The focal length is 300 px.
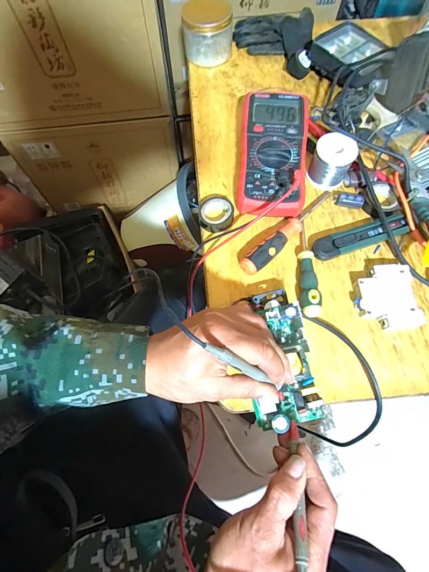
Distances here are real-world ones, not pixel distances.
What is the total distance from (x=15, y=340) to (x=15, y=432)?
13.4 centimetres

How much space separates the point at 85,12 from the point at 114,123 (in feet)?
0.657

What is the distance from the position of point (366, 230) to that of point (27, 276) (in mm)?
592

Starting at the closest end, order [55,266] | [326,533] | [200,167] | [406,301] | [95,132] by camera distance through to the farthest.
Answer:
1. [326,533]
2. [406,301]
3. [200,167]
4. [95,132]
5. [55,266]

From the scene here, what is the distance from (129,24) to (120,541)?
2.307ft

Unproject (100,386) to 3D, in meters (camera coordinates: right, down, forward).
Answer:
(-0.102, 0.090, 0.271)

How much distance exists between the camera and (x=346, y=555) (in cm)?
42.5

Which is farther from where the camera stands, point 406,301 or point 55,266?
point 55,266

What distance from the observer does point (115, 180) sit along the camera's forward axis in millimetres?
825

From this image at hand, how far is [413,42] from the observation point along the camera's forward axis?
1.356 ft

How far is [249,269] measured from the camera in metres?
0.368

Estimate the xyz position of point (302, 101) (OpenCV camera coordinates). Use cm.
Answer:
(12.4, -25.9, 42.5)

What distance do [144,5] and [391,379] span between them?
0.649 m

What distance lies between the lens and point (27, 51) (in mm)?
516

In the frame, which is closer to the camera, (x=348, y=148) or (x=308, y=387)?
(x=308, y=387)

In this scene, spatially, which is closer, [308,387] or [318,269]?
[308,387]

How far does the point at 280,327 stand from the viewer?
342 mm

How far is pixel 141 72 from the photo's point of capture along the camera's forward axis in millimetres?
568

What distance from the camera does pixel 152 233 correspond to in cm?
79.9

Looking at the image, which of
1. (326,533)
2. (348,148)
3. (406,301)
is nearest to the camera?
(326,533)

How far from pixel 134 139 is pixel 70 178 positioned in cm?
21.1

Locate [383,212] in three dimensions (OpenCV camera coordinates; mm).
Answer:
(222, -97, 398)

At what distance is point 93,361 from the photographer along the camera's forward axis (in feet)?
0.872
